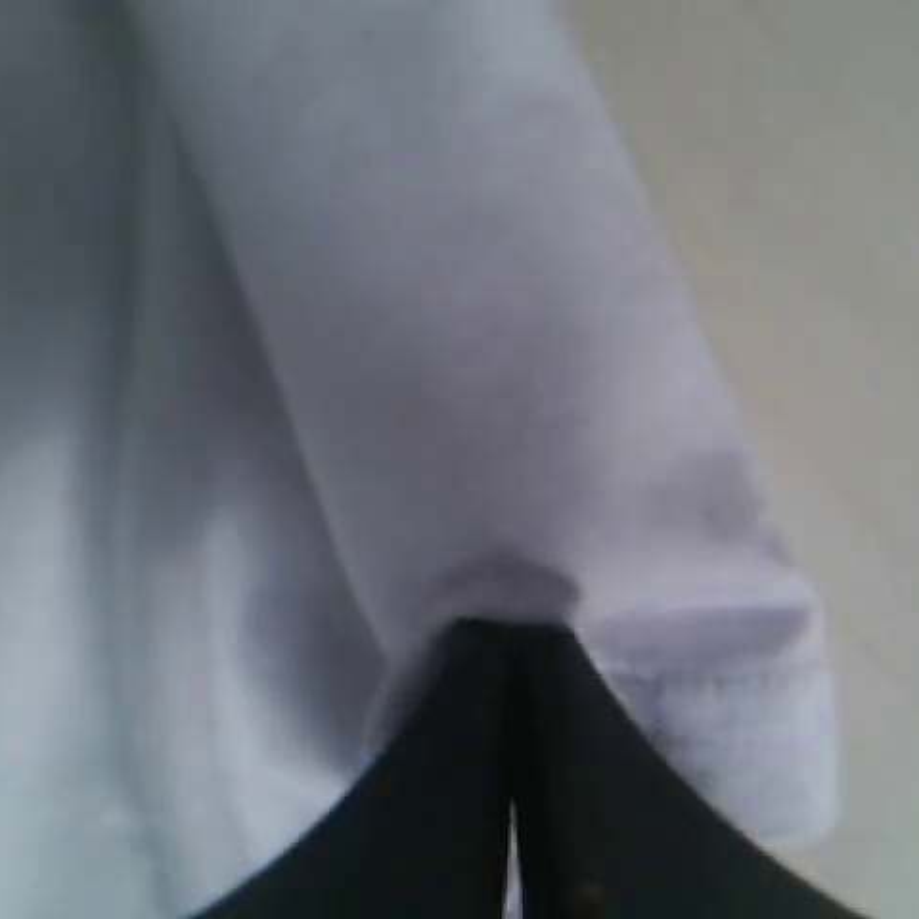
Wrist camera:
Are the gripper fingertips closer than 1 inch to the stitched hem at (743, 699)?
No.
